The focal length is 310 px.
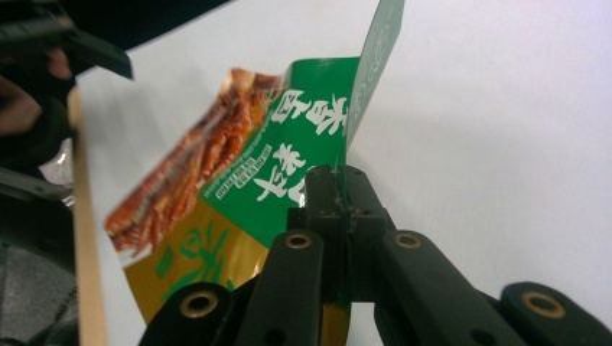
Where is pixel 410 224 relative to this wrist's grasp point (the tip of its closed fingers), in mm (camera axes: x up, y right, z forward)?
(-23, 51, 66)

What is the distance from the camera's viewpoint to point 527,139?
0.617ft

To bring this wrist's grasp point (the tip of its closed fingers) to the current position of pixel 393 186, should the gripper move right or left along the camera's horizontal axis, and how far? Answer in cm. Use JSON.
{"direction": "right", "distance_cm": 4.5}

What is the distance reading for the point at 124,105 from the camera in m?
0.303

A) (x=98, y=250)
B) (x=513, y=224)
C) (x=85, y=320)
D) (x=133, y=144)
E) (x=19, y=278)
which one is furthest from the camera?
(x=19, y=278)

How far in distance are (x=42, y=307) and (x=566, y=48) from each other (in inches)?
53.56

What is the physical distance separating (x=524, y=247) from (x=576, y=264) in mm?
22

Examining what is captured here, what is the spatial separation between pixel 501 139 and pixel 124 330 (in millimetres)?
257

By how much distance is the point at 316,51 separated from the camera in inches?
10.80

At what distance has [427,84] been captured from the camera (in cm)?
22.7

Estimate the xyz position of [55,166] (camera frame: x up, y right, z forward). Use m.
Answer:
(0.005, -0.215, 0.267)

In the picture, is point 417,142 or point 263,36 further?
point 263,36

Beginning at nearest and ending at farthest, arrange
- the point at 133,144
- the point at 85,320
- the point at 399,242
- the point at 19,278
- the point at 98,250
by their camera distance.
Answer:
the point at 399,242 < the point at 85,320 < the point at 98,250 < the point at 133,144 < the point at 19,278

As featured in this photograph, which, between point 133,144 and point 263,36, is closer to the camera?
point 133,144

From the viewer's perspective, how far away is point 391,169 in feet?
0.654

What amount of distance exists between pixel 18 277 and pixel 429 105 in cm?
140.8

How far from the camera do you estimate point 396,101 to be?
0.226 metres

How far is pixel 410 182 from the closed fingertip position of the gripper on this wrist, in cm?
9.7

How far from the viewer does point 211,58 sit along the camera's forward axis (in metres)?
0.306

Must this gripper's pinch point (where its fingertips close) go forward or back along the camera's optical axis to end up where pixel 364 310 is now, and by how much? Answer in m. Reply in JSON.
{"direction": "forward", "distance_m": 0.049}

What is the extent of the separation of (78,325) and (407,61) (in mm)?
295

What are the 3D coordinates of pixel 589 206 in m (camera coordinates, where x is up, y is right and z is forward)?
(-0.018, 0.147, 0.161)

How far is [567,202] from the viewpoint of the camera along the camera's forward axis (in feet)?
0.540

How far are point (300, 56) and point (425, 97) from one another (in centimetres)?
11.5

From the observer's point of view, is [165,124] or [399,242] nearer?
[399,242]

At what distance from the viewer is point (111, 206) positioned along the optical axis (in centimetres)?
24.1

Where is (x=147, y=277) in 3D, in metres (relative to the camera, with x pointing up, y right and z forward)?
(-0.067, -0.100, 0.198)
